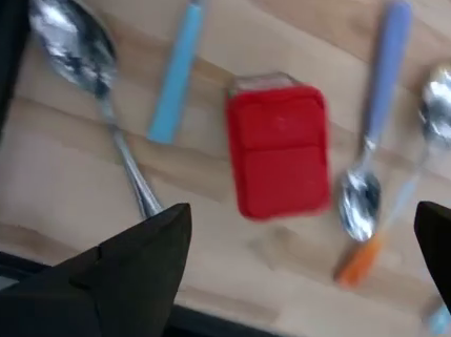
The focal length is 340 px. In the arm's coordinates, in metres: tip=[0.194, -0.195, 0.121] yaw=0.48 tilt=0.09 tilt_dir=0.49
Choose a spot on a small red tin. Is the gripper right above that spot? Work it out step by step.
Small red tin: at (279, 152)
Where the gripper would land: (283, 156)
Offset right in the picture ≈ -0.002 m
Offset up in the picture ≈ 0.002 m
Picture right, in the arm's axes = (cos(yaw), sin(yaw)) = (cos(0.48), sin(0.48)) = (0.887, 0.462)
Picture up, in the arm's axes = (-sin(yaw), cos(yaw)) = (-0.462, 0.887)
Move = offset right × picture right + offset up × picture up = -0.002 × (0.887, 0.462) + 0.002 × (-0.462, 0.887) = (-0.003, 0.001) m
Target = tip + move = (0.194, -0.195) + (-0.003, 0.001) = (0.191, -0.194) m
Distance to move = √((-0.003)² + 0.001²) = 0.003 m
Lined up (within 0.02 m)? 0.003 < 0.02, so yes
